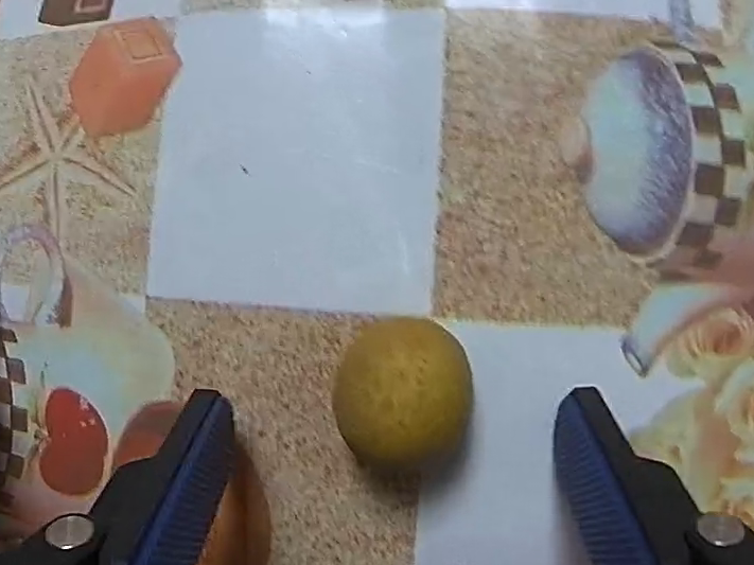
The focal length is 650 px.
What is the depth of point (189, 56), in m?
0.14
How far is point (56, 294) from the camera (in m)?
0.14
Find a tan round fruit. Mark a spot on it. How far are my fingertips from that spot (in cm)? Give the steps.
Where the fingertips would meet: pixel (397, 418), depth ≈ 12.9 cm
Tan round fruit: pixel (401, 390), depth ≈ 10.6 cm
Ahead = object depth - fingertip depth = 10.6 - 12.9 = -2.3 cm
Right of the fingertips ≈ 0.0 cm
Down from the fingertips ≈ -1.1 cm
Total distance = √(ahead² + right² + down²) = √((-2.3)² + 0.0² + (-1.1)²) = 2.5 cm
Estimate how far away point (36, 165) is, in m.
0.15
